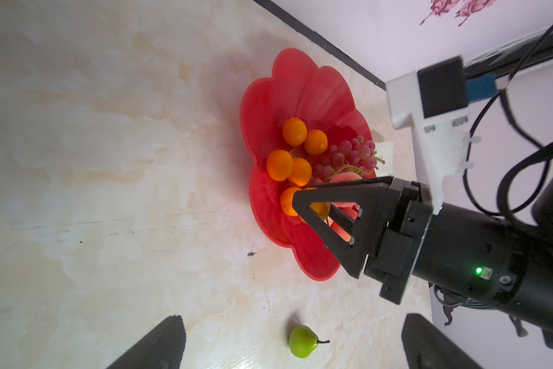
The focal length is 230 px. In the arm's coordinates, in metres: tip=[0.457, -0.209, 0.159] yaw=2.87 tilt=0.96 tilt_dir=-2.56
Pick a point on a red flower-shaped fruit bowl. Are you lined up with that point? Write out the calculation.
Red flower-shaped fruit bowl: at (305, 91)
Where the gripper would land, going straight down: (171, 288)
Gap right in the image: about 0.127 m
Gap up in the image: about 0.215 m
Image right, in the arm's axes = (cos(yaw), sin(yaw)) = (cos(2.87), sin(2.87)) = (-0.963, 0.268)
Image up, in the arm's axes = (-sin(yaw), cos(yaw)) = (-0.268, -0.963)
Move = gap right * image right + gap up * image up = 0.127 * (-0.963, 0.268) + 0.215 * (-0.268, -0.963) = (-0.180, -0.173) m
New position = tip + move = (0.457, -0.209) + (-0.180, -0.173) = (0.277, -0.382) m
Distance to move = sqrt((-0.180)^2 + (-0.173)^2) = 0.250 m
Lined up (within 0.02 m)? 0.250 >= 0.02, so no
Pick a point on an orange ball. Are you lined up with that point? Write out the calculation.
Orange ball: at (317, 139)
Where the gripper would land, going straight down: (171, 288)
Gap right in the image: about 0.154 m
Gap up in the image: about 0.164 m
Image right, in the arm's axes = (cos(yaw), sin(yaw)) = (cos(2.87), sin(2.87)) = (-0.963, 0.268)
Image up, in the arm's axes = (-sin(yaw), cos(yaw)) = (-0.268, -0.963)
Move = gap right * image right + gap up * image up = 0.154 * (-0.963, 0.268) + 0.164 * (-0.268, -0.963) = (-0.192, -0.117) m
New position = tip + move = (0.457, -0.209) + (-0.192, -0.117) = (0.265, -0.326) m
Distance to move = sqrt((-0.192)^2 + (-0.117)^2) = 0.225 m
Lined up (within 0.02 m)? 0.225 >= 0.02, so no
